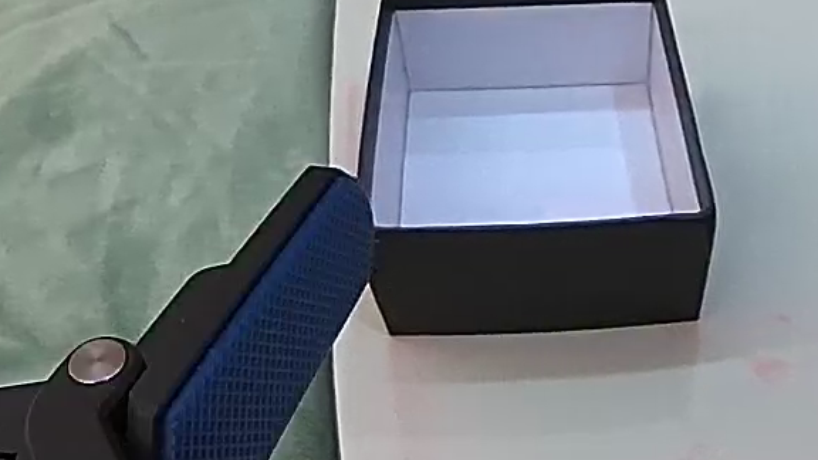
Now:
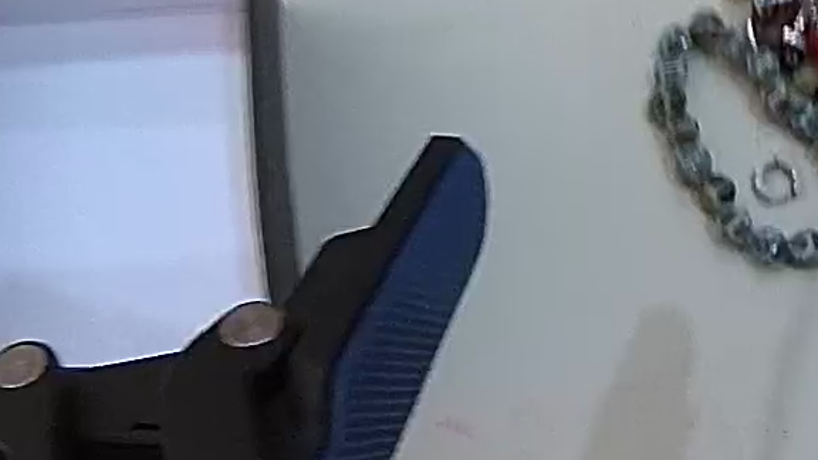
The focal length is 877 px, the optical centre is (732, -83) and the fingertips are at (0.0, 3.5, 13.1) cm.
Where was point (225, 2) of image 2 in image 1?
[616, 78]
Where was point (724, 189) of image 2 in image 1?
out of view
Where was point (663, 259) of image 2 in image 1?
out of view
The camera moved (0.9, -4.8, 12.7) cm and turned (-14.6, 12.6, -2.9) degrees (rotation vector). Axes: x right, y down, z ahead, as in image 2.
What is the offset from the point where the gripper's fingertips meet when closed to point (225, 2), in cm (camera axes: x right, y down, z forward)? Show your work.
Same point in image 1: (616, 78)
Lens distortion: too large to triangulate
Estimated depth ≈ 19.9 cm
Right of the camera ≈ -13.2 cm
Down from the camera ≈ 2.2 cm
Offset = (right, down, depth) - fingertips = (-13.2, 2.2, 19.9) - (0.0, 3.5, 13.1) = (-13.2, -1.3, 6.8) cm
If I closed now, would that point be between the fingertips? no
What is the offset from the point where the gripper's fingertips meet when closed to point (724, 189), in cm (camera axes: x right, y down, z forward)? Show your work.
Same point in image 1: out of view, so can't triangulate
Estimated depth ≈ 20.8 cm
Right of the camera ≈ -0.2 cm
Down from the camera ≈ 6.7 cm
Offset = (right, down, depth) - fingertips = (-0.2, 6.7, 20.8) - (0.0, 3.5, 13.1) = (-0.2, 3.2, 7.7) cm
If I closed now, would that point be between the fingertips? no
